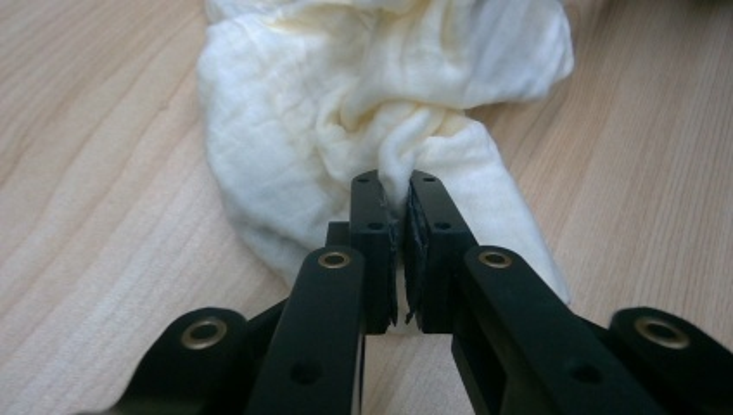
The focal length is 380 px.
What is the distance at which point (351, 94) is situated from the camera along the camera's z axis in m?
0.118

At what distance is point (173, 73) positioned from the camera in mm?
148

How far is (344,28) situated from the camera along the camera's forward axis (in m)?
0.126

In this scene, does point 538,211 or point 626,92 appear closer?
point 538,211

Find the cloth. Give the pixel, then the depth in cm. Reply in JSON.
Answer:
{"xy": [362, 102], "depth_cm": 11.4}

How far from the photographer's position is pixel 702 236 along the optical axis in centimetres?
14.8

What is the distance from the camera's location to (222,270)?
4.77 inches

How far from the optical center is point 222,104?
0.118 m

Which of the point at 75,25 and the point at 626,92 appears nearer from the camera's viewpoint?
the point at 75,25

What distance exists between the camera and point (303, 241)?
0.108 meters

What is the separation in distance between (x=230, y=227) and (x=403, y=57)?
0.251 feet

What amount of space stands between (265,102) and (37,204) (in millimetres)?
83

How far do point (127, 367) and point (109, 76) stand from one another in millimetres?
108

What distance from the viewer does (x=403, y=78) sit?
109mm

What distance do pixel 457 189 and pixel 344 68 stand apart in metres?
0.055

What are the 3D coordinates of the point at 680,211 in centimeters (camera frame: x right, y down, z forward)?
(12.8, 0.2, 15.1)

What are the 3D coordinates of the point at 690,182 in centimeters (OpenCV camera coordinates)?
(13.7, -1.1, 15.8)

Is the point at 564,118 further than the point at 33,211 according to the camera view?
Yes
